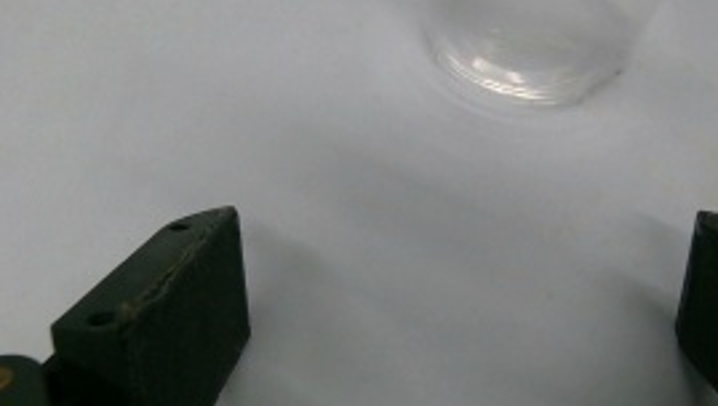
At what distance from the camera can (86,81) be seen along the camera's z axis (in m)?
0.134

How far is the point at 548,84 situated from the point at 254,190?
0.219 ft

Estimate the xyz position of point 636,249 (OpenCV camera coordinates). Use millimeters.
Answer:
(53, 9, 105)

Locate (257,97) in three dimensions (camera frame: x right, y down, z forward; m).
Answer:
(-0.021, -0.023, 0.129)

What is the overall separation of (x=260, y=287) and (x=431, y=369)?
0.112ft

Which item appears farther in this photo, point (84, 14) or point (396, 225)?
point (84, 14)

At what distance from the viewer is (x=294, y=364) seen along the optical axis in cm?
9.9

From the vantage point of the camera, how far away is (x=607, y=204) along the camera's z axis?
11.0 centimetres

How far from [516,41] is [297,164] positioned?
5.8 centimetres

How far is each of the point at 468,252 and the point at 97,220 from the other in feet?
0.234

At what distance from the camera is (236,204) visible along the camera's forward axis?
0.116 m

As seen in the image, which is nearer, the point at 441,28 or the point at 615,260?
the point at 615,260

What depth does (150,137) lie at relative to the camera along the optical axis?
126 mm

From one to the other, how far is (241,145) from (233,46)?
0.028m

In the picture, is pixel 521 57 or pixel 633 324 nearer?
pixel 633 324

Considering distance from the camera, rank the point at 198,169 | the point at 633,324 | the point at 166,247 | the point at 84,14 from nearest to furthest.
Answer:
1. the point at 166,247
2. the point at 633,324
3. the point at 198,169
4. the point at 84,14

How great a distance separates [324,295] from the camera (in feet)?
0.345

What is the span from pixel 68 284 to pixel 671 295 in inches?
4.32

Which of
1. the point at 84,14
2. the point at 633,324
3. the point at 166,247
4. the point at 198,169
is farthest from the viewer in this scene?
the point at 84,14

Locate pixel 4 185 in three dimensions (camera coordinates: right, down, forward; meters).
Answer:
(-0.070, -0.003, 0.122)

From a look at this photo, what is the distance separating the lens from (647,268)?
10.3cm

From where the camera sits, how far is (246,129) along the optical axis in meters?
0.125

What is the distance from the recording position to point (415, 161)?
118mm
